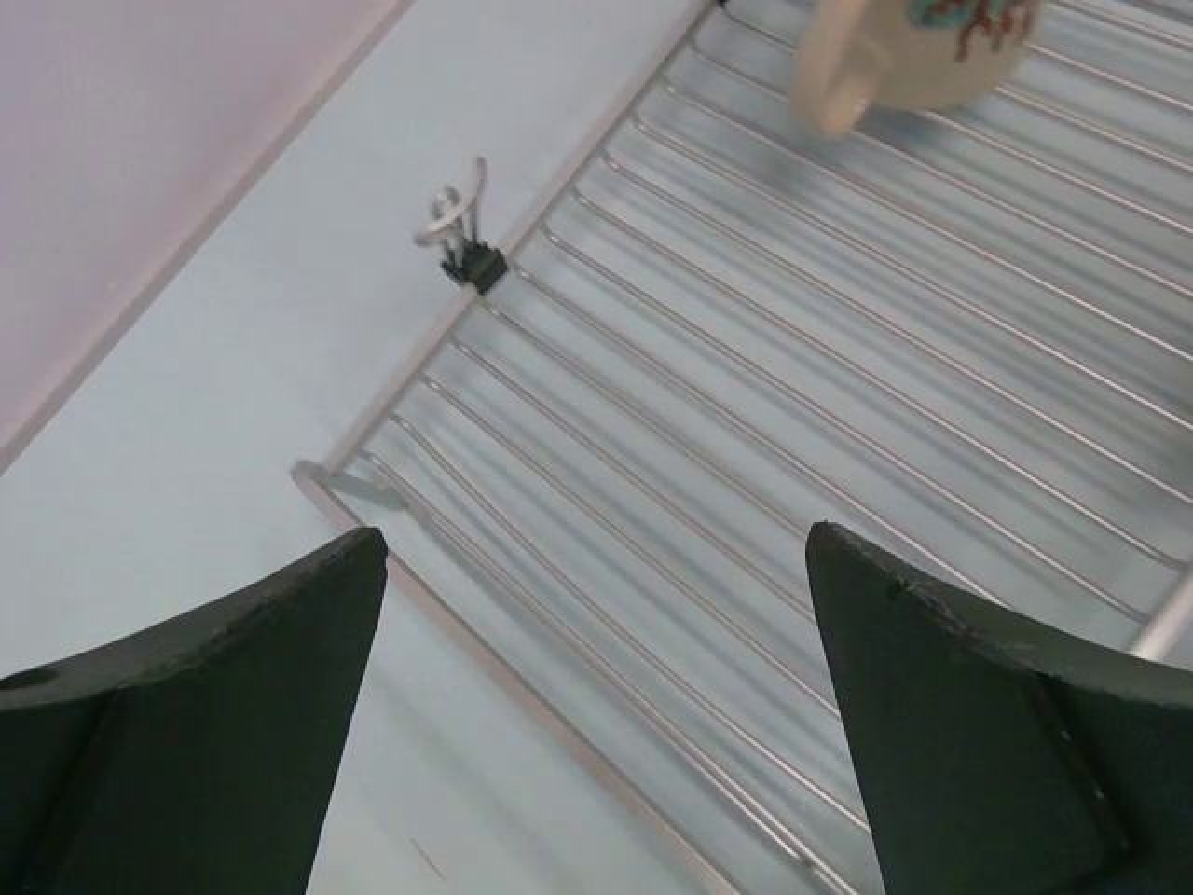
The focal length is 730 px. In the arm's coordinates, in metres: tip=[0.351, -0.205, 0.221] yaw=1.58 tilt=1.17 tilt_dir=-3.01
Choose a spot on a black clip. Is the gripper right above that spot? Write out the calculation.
Black clip: pixel (476, 265)
Going straight down, the gripper lands at: (721, 604)
Gap right in the picture ≈ -0.093 m
Gap up in the picture ≈ 0.149 m
Picture right, in the arm's axes = (cos(yaw), sin(yaw)) = (cos(1.58), sin(1.58)) = (-0.009, 1.000)
Picture up, in the arm's axes = (-sin(yaw), cos(yaw)) = (-1.000, -0.009)
Move = gap right × picture right + gap up × picture up = -0.093 × (-0.009, 1.000) + 0.149 × (-1.000, -0.009) = (-0.148, -0.094) m
New position = tip + move = (0.351, -0.205) + (-0.148, -0.094) = (0.203, -0.299) m
Length of the move = √((-0.148)² + (-0.094)²) = 0.175 m
Lined up (within 0.02 m)? 0.175 ≥ 0.02, so no
